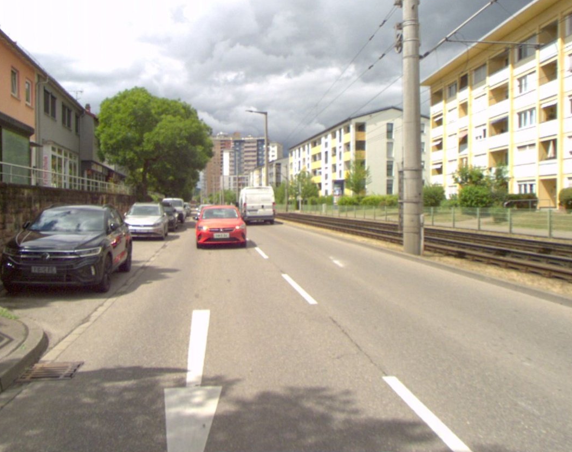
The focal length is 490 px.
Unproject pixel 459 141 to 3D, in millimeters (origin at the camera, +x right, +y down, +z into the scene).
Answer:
(16847, -8591, 52220)

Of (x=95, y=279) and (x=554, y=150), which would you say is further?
(x=554, y=150)

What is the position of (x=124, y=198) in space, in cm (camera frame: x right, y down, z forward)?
(-858, -144, 2475)

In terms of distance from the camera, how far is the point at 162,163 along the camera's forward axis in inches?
1139

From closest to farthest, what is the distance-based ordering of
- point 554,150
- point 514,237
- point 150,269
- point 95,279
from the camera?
point 95,279 → point 150,269 → point 514,237 → point 554,150

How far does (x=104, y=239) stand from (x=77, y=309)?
1.61 metres

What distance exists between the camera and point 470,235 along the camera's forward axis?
23268 millimetres

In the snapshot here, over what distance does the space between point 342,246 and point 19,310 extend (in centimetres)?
1173

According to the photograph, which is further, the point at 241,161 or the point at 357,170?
the point at 241,161

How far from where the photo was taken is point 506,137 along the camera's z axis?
42.0 m

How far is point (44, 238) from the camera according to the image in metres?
8.48

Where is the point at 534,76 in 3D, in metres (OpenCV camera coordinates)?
(17.71, -10.97, 38.35)

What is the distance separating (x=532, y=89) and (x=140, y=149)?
29.1 meters

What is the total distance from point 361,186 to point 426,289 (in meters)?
58.7

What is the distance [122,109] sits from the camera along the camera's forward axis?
30.4 meters

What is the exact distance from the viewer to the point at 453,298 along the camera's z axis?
853 centimetres

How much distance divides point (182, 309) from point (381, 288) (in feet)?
12.6

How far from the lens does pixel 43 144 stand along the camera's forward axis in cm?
2330

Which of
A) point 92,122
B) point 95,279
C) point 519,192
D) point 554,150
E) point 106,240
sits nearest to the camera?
point 95,279

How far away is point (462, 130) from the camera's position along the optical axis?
50.6m

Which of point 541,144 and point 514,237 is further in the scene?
point 541,144

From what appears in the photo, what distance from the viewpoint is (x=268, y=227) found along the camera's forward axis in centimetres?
2955

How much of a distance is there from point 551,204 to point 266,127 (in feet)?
73.9
